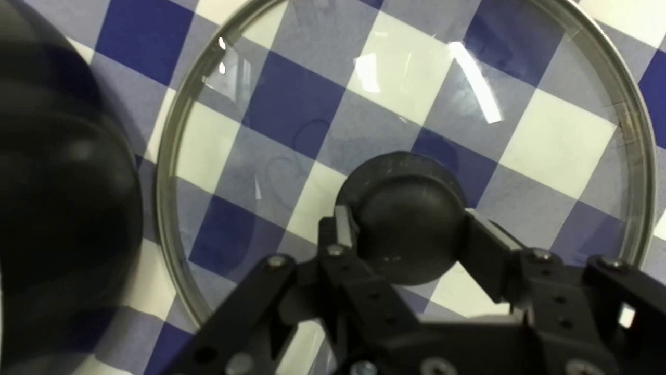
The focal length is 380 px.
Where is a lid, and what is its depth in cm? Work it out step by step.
Pixel: (482, 84)
Opposite edges: (157, 171), (643, 105)
Size in the image = √((643 − 157)² + (171 − 105)²) = 490 px
Physical size ≈ 24.6 cm
Distance from the camera = focal length × physical size ÷ size in the image = 380 × 24.6 ÷ 490 = 19.1 cm
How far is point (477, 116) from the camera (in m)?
0.192
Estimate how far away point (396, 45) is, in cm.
19.0
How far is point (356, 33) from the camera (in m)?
0.190
